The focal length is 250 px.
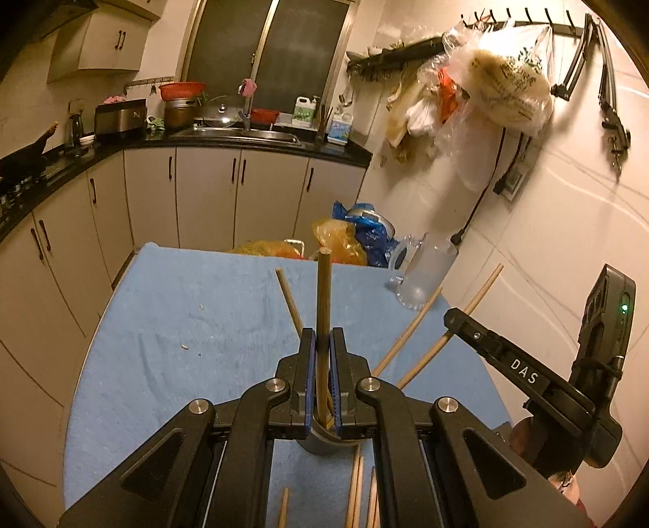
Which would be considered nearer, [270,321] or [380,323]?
[270,321]

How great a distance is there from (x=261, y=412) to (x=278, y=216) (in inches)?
56.14

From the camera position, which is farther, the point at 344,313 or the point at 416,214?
the point at 416,214

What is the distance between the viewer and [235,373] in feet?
0.995

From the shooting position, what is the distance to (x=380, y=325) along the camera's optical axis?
0.445 meters

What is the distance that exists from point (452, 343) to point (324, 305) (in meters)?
0.449

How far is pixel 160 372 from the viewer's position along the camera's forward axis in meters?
0.264

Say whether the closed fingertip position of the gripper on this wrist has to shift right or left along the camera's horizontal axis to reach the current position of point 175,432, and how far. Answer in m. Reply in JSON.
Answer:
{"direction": "left", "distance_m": 0.043}

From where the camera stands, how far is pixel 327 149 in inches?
52.83

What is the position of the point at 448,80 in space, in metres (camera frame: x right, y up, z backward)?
(0.380, 0.573, -0.516)

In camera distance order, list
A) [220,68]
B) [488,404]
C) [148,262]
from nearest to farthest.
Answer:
1. [488,404]
2. [148,262]
3. [220,68]

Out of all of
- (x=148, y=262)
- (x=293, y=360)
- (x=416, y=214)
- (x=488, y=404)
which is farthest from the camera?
(x=416, y=214)

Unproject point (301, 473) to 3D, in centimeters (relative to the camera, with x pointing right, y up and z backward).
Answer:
(-2.4, -23.4, -21.8)

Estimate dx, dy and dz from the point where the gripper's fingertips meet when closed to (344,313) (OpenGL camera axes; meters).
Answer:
(0.040, -0.043, -0.317)

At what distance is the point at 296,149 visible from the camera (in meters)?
1.205

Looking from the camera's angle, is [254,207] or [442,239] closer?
[442,239]

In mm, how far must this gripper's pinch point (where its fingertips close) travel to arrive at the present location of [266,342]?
254

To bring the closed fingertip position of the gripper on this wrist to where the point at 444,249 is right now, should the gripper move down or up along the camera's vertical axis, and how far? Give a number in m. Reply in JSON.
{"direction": "up", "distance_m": 0.074}

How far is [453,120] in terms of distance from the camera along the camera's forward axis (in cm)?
49.3

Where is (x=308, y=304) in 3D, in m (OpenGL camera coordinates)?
(-0.026, -0.060, -0.445)

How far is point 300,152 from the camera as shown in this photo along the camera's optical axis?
1215 mm

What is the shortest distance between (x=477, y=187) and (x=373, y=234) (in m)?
0.429

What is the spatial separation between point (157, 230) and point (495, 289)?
1.692 meters

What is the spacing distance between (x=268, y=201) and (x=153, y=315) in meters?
1.126

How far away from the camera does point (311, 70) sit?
1.393 m

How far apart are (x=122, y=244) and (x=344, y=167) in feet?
4.632

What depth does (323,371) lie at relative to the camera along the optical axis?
12.2 centimetres
